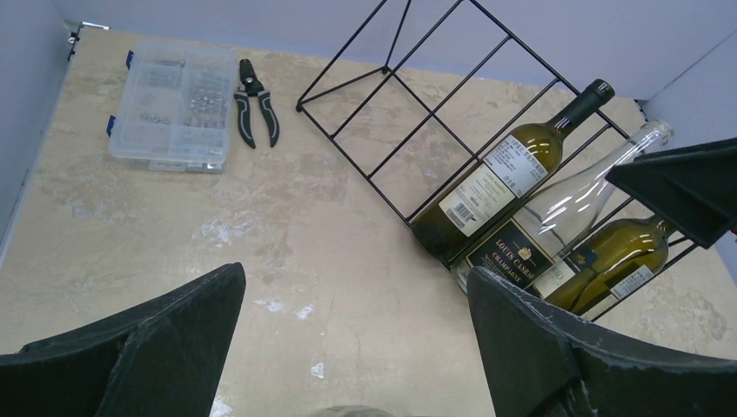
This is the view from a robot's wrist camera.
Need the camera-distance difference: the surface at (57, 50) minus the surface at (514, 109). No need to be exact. about -19 cm
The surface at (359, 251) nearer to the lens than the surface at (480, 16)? yes
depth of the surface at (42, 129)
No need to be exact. about 49 cm
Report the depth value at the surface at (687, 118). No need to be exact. about 81 cm
